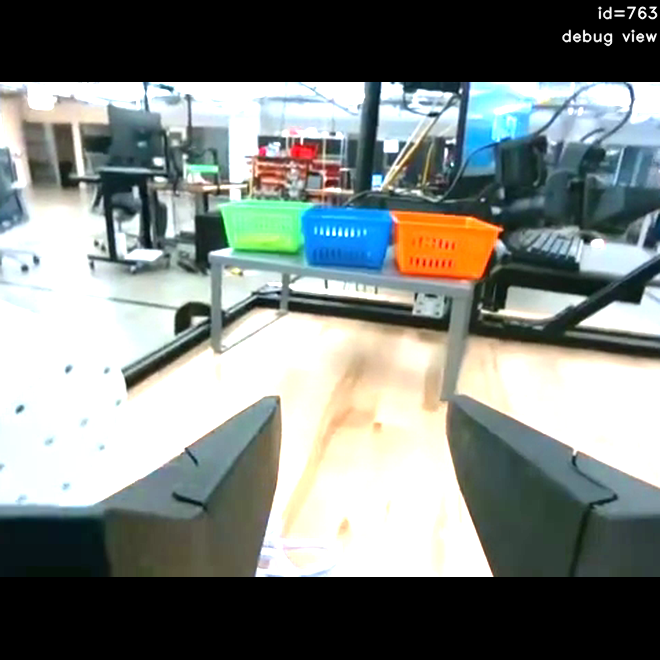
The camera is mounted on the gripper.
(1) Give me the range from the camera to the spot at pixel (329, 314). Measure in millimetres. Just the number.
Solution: 794
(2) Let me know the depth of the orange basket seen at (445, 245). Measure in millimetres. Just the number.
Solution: 497
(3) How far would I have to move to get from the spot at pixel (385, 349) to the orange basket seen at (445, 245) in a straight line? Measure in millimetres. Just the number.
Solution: 208
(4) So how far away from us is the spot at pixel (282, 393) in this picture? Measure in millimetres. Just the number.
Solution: 510
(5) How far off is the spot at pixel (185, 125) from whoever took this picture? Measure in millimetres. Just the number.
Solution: 4248
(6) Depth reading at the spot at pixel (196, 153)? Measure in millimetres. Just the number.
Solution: 4311
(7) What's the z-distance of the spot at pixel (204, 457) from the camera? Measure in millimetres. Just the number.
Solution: 71
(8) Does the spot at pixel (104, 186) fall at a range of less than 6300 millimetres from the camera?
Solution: Yes
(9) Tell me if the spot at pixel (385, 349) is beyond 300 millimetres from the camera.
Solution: Yes
